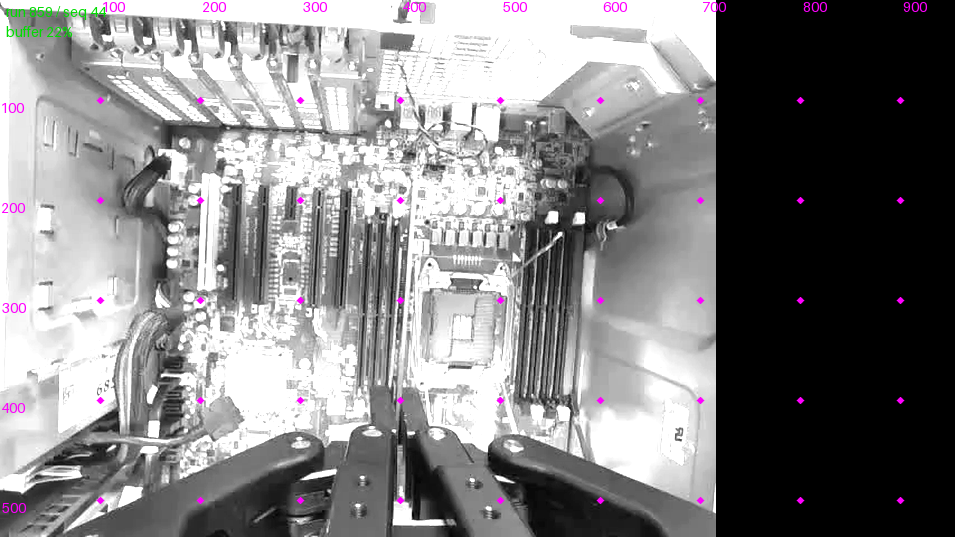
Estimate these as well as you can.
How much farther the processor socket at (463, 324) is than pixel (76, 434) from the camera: 8 cm.
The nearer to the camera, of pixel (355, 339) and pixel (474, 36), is pixel (474, 36).
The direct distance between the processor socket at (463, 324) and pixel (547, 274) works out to 8 cm.
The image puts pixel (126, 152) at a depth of 28 cm.
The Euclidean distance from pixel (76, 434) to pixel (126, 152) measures 18 cm.
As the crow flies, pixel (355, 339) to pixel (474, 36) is 22 cm.
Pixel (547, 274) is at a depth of 34 cm.
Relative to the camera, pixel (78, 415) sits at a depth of 25 cm.
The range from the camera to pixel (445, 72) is 26 cm.
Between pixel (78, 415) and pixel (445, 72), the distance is 29 cm.
